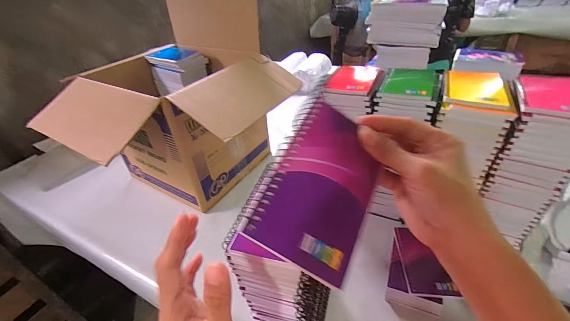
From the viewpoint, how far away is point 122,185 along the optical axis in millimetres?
745

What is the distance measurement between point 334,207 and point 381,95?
30.7 centimetres

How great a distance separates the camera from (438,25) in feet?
2.461

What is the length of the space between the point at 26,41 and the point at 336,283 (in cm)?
125.4

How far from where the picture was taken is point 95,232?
27.21 inches

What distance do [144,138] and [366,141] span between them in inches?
19.78

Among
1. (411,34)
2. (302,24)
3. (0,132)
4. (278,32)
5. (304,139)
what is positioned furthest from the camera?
(302,24)

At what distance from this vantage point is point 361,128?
0.233 metres

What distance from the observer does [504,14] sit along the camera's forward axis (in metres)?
1.912

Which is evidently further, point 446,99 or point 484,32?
point 484,32

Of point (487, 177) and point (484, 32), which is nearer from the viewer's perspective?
point (487, 177)

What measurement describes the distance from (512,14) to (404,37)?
1831 millimetres

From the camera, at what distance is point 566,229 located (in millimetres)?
414

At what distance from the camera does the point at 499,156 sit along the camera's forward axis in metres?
0.421

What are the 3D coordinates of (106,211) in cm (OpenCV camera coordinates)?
(-46.8, 13.3, 71.4)

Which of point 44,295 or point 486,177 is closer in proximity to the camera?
point 486,177

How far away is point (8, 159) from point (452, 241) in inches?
51.03

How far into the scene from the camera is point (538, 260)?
19.80 inches

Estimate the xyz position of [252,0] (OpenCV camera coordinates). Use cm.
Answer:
(-7.1, -35.0, 59.7)

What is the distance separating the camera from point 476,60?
3.208 ft

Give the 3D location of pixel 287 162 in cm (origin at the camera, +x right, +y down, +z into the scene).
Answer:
(0.2, 0.2, 20.0)

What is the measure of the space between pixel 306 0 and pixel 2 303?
250.0cm

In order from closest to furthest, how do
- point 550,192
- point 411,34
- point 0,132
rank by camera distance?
point 550,192 → point 411,34 → point 0,132
